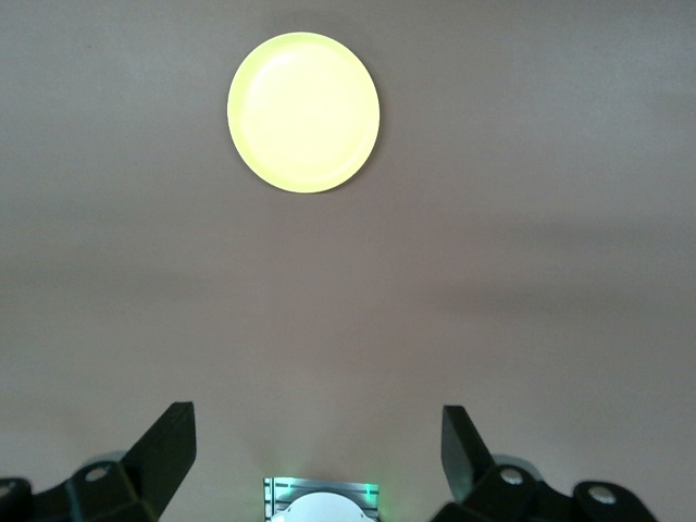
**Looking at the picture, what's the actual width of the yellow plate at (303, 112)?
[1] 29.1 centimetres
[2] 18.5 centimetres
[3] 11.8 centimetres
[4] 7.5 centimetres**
2

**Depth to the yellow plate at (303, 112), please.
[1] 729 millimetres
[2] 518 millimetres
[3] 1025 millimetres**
2

